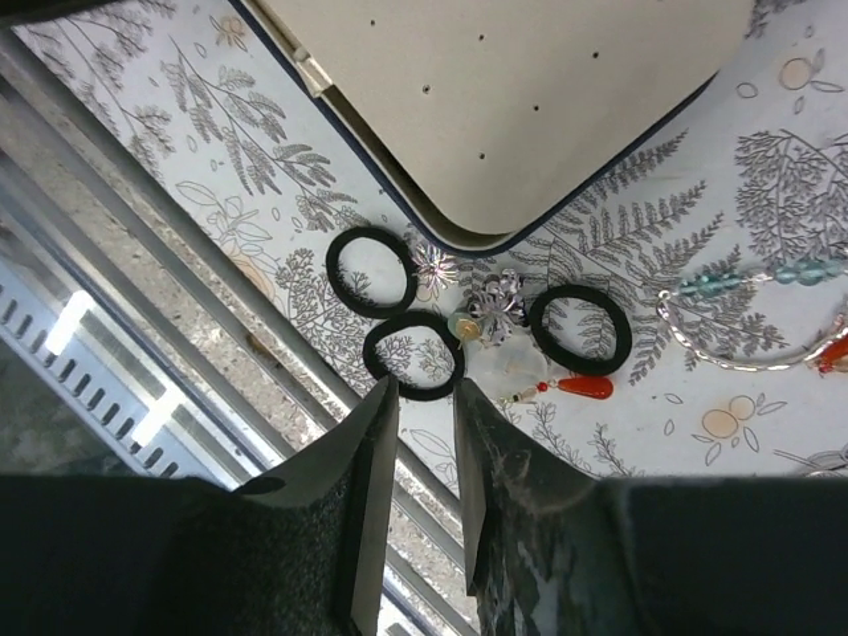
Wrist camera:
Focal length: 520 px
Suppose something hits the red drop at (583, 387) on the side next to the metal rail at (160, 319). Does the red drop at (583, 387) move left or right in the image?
right
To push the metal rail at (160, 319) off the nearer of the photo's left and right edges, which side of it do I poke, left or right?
right
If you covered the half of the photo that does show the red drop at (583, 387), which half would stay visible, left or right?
left
